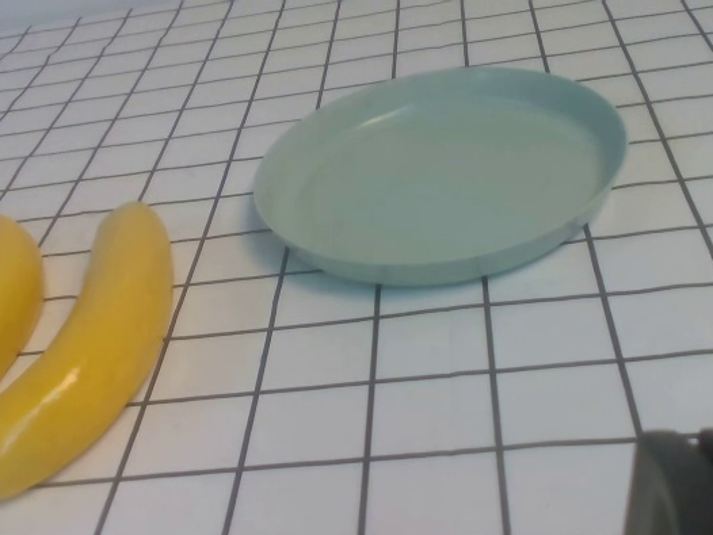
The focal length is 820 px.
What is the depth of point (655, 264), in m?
0.39
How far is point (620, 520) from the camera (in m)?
0.29
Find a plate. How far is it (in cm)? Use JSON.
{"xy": [453, 175], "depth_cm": 48.6}
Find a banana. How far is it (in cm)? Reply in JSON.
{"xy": [61, 405], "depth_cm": 34.0}
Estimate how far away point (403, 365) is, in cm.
37.0
